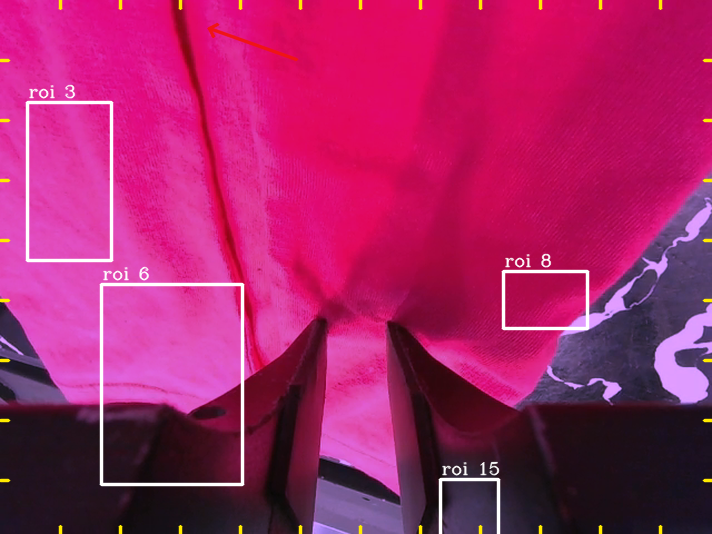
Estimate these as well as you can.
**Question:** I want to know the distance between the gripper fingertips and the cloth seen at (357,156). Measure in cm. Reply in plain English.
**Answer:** 6.7 cm in a straight line.

